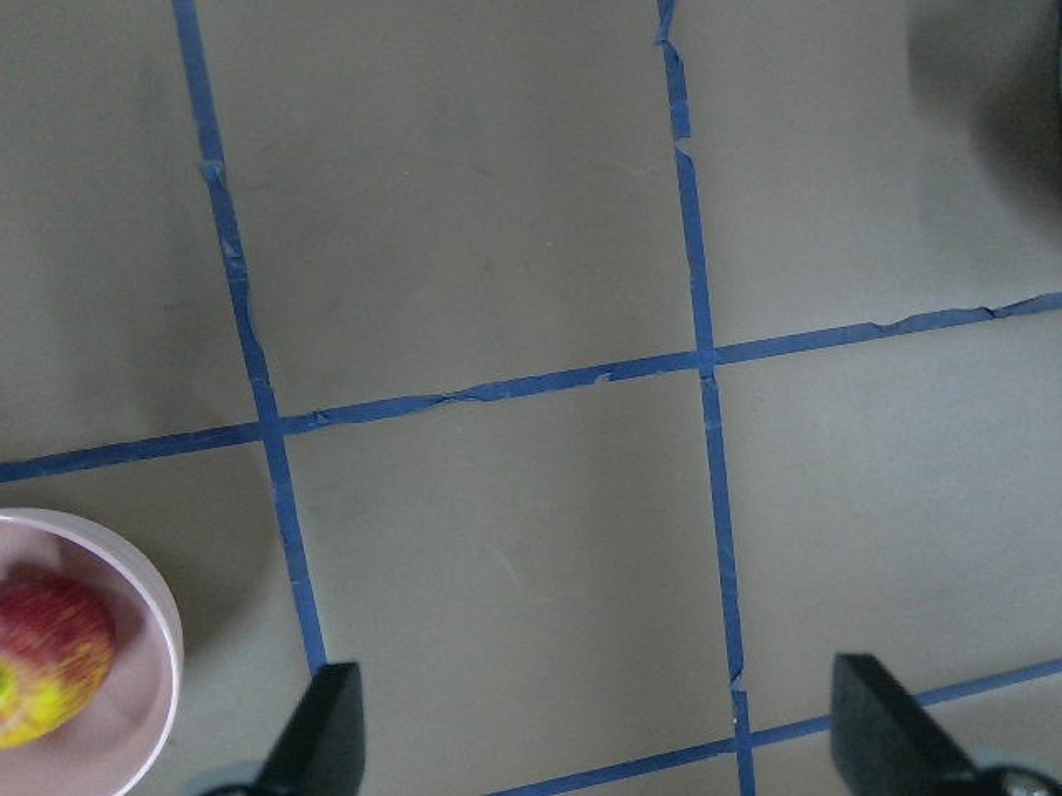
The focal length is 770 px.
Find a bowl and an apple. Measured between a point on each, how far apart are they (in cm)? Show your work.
Bowl: pixel (102, 753), depth: about 37.9 cm
Apple: pixel (57, 629), depth: about 35.0 cm
Offset in the image plane: about 7.1 cm
Depth offset = 37.9 - 35.0 = 2.9 cm
Total distance = sqrt(offset in the image plane^2 + depth offset^2) = sqrt(7.1^2 + 2.9^2) = 7.7 cm
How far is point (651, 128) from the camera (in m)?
0.401
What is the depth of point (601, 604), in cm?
43.6
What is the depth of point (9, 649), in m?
0.336
